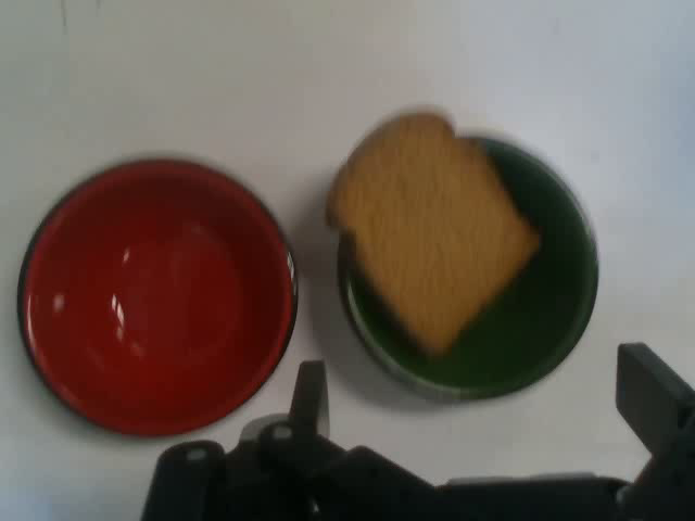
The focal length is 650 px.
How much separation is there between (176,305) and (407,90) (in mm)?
210

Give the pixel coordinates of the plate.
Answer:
[553,294]

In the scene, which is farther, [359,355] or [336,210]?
[359,355]

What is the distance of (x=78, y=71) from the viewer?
16.90 inches

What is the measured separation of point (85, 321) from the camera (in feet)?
1.315

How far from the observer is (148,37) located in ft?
1.424

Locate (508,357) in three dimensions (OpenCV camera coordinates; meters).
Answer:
(0.096, 0.059, 0.393)

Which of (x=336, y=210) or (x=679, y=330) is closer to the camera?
(x=336, y=210)

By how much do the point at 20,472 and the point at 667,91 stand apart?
0.495 metres

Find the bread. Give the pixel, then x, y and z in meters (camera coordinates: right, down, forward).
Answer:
(431, 238), at (0.047, -0.012, 0.371)

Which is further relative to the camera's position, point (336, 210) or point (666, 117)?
point (666, 117)

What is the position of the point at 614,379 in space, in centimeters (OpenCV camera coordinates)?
(17.9, 8.1, 44.5)

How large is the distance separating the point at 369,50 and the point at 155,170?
167 mm

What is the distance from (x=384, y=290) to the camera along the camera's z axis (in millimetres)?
366

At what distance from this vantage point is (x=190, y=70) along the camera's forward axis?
0.435 metres

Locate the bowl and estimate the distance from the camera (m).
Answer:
(158,296), 0.418 m

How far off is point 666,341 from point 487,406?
0.132m

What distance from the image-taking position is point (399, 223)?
368 mm

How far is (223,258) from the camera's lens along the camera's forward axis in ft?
1.378

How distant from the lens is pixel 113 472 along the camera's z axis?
0.415m
